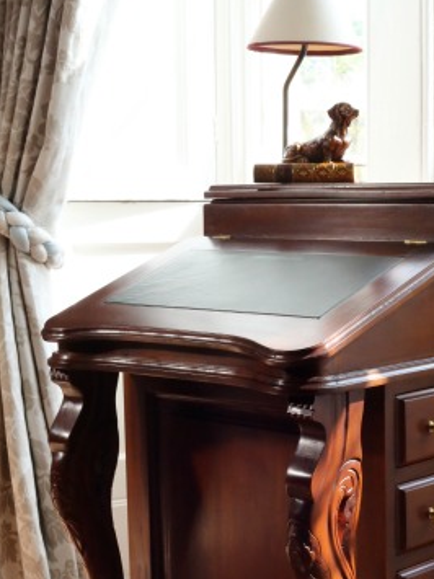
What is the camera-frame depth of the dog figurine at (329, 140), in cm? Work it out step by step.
Edges: (285, 161), (349, 103)
Real span parallel to the image plane: about 20.2 cm
Span in pixels = sqrt((349 - 285)^2 + (161 - 103)^2) = 86 px
Focal length: about 1380 px
Depth = focal length * real span / span in pixels = 1380 * 20.2 / 86 = 324.1 cm
